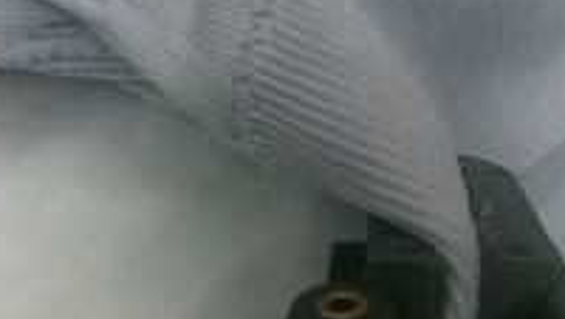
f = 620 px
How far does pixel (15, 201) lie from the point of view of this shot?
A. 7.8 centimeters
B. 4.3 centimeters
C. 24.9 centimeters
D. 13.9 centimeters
D. 13.9 centimeters
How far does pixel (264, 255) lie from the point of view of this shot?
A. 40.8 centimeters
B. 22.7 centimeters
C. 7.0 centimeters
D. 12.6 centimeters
D. 12.6 centimeters
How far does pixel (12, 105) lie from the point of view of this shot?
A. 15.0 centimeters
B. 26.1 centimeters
A. 15.0 centimeters
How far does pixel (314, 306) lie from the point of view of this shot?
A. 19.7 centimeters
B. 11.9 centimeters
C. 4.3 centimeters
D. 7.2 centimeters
D. 7.2 centimeters
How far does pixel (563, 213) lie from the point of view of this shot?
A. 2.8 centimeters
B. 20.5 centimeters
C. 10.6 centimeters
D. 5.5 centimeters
C. 10.6 centimeters
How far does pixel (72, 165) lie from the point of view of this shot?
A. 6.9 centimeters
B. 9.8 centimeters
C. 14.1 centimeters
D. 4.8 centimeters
C. 14.1 centimeters
